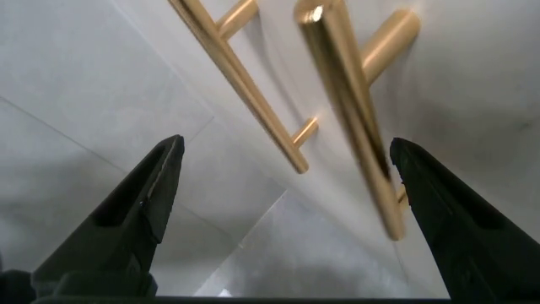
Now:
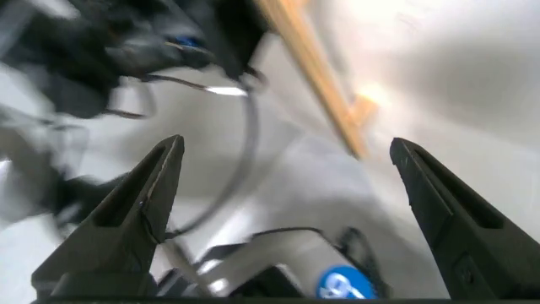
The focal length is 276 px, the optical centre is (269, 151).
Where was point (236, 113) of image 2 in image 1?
[214, 173]
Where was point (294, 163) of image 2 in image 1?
[277, 221]
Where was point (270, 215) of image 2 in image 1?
[248, 281]
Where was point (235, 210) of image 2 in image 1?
[210, 271]
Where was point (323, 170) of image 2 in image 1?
[307, 232]
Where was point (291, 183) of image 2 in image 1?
[273, 244]
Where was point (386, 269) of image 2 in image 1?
out of view
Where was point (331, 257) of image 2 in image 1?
out of view
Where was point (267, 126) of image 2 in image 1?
[249, 183]
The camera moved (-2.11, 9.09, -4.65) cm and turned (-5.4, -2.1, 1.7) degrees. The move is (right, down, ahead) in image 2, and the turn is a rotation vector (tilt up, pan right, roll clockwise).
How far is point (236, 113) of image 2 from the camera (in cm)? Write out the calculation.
Same point in image 1: (214, 173)
Lens distortion: small
Without the rotation = (214, 173) rotated by (5.4, 2.1, -1.7) degrees = (225, 148)
Parallax in y = 148 - 113 = 35 px
Pixels from centre = 148 - 151 = -3 px
Depth = (focal length × move down - pixels from centre × move ahead) / parallax = (276 × 9.09 - (-3) × (-4.65)) / 35 = (2508.84 - 13.95) / 35 = 2494.89 / 35 = 71.3 cm
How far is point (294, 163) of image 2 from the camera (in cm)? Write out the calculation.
Same point in image 1: (277, 221)
Lens distortion: small
Without the rotation = (277, 221) rotated by (5.4, 2.1, -1.7) degrees = (289, 194)
Parallax in y = 194 - 163 = 31 px
Pixels from centre = 194 - 151 = 43 px
Depth = (focal length × move down - pixels from centre × move ahead) / parallax = (276 × 9.09 - 43 × (-4.65)) / 31 = (2508.84 - (-199.95)) / 31 = 2708.79 / 31 = 87.4 cm
